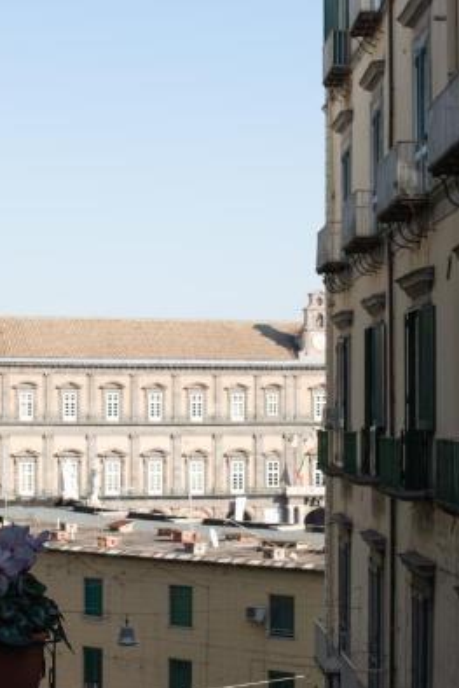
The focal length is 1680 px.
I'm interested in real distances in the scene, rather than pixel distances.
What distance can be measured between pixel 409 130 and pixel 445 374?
4.03 meters

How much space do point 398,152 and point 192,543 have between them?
23.9 metres

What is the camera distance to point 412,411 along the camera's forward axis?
20.4 metres

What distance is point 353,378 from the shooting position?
85.2 feet

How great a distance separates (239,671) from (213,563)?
2.59 metres

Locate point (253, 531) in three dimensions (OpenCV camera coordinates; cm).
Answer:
(72, 554, 4964)

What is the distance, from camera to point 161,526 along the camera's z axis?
47.8 m

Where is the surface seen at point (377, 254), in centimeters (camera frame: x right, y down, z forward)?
(205, -124, 2339)

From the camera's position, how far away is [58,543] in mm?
43877

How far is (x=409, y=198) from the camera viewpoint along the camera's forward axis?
1981 centimetres

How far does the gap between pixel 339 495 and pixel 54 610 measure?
19.8m

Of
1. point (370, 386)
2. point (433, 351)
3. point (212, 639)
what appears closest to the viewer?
point (433, 351)

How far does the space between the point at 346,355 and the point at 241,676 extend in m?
14.2

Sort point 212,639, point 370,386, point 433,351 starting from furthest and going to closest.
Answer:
point 212,639, point 370,386, point 433,351

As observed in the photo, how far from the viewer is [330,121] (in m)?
28.7

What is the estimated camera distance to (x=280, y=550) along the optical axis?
4050 centimetres

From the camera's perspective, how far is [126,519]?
51.3 metres

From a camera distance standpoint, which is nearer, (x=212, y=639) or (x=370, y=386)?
(x=370, y=386)

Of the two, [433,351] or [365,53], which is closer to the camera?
[433,351]

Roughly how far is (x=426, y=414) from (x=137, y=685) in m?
23.2

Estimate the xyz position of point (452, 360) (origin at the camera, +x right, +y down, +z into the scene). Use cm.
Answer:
(239, 18, 1807)

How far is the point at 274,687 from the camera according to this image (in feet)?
126
